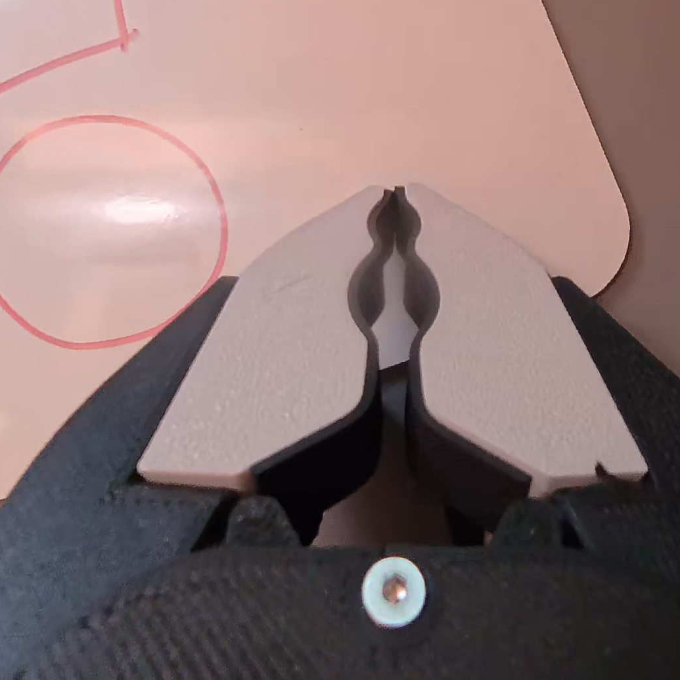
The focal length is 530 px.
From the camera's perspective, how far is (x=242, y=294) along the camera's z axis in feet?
0.31

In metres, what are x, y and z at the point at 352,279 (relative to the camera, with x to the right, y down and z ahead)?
(0.003, -0.012, 0.095)

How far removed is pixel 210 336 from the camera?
0.09m

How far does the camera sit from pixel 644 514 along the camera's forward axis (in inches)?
2.45

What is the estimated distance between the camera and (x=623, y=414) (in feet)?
0.23

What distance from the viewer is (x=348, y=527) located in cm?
15.2

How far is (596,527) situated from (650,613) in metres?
0.01

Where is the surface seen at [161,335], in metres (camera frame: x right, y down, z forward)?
(-0.027, -0.002, 0.089)

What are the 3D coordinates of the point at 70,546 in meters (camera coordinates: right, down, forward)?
(-0.028, 0.020, 0.066)

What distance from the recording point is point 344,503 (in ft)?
0.50

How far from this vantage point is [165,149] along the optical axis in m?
0.15

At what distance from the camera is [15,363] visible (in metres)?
0.16

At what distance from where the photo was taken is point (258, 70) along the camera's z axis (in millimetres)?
146
